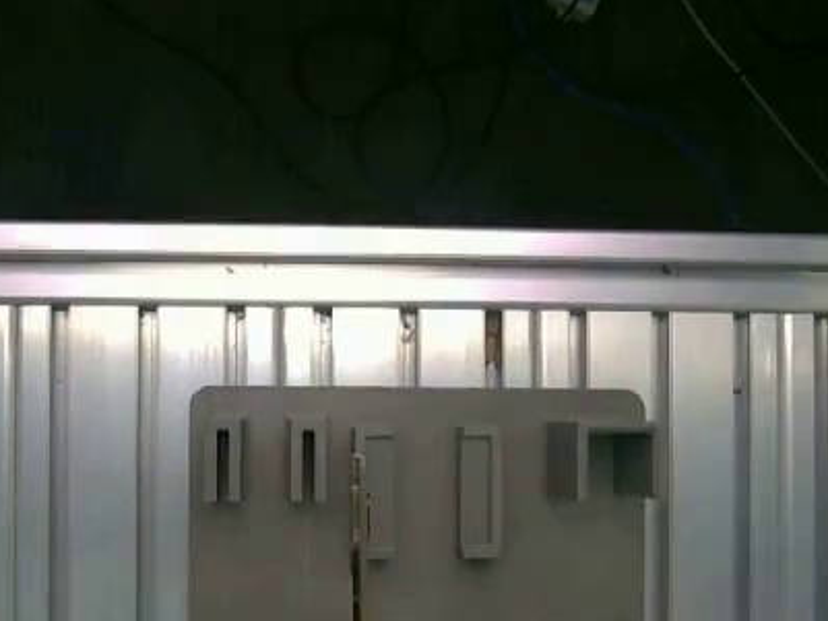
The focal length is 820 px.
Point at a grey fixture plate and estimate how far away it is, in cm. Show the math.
Position in the image: (478, 570)
Opposite edges: (191, 583), (643, 588)
Apparent size = √((643 - 191)² + (588 - 583)²) = 452 px
True size ≈ 20.6 cm
Depth = focal length × true size / apparent size = 820 × 20.6 / 452 = 37.4 cm
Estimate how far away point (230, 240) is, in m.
0.375
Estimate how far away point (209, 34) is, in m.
1.201
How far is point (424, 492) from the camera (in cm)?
36.9
